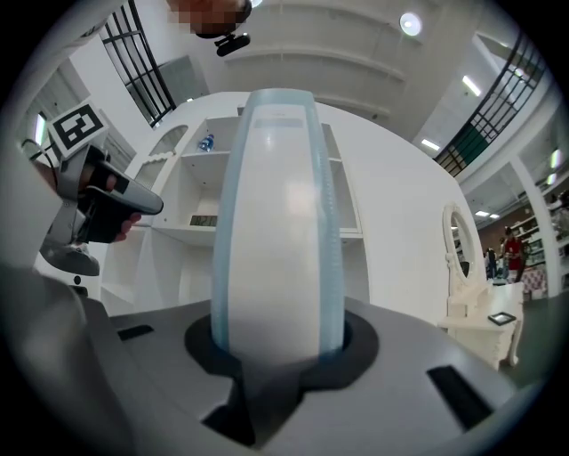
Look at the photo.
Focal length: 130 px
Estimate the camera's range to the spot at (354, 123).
around 1051 mm
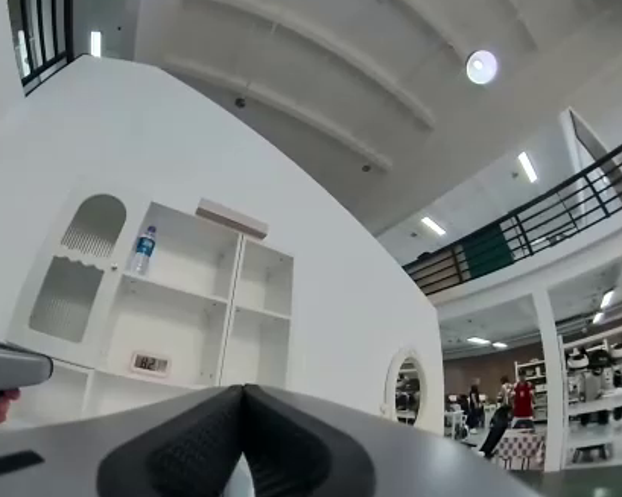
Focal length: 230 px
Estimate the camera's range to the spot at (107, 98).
around 1040 mm
